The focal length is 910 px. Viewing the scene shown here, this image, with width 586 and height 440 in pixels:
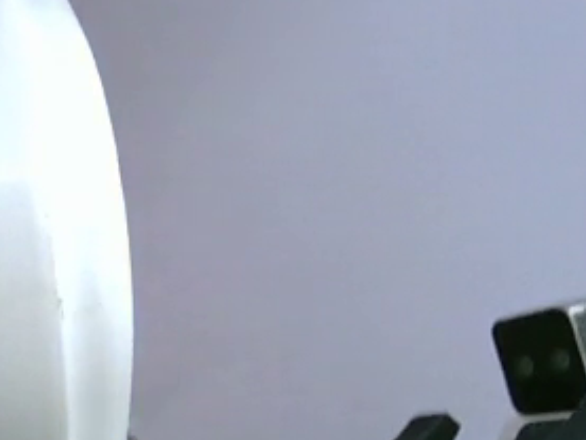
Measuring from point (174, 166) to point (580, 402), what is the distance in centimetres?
36.2

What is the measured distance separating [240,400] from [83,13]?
11.92 inches

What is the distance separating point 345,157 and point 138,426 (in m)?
0.258

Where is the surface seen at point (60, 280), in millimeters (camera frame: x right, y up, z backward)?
(-22, -6, -85)

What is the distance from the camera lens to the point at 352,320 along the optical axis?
655 mm

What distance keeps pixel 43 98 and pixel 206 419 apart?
621 mm

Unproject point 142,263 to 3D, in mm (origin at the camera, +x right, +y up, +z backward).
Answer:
(-112, -32, -666)

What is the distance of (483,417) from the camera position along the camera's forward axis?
2.152 feet

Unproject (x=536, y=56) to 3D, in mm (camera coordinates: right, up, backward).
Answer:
(145, 99, -613)

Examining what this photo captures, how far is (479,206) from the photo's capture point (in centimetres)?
63.2

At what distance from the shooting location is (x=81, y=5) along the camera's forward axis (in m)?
0.638

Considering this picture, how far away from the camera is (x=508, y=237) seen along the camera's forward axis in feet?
2.080

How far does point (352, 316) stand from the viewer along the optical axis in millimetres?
655

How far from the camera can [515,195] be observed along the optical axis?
629 millimetres

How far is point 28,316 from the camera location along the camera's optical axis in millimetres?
85

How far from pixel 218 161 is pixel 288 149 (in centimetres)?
4.9

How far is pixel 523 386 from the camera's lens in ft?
1.264
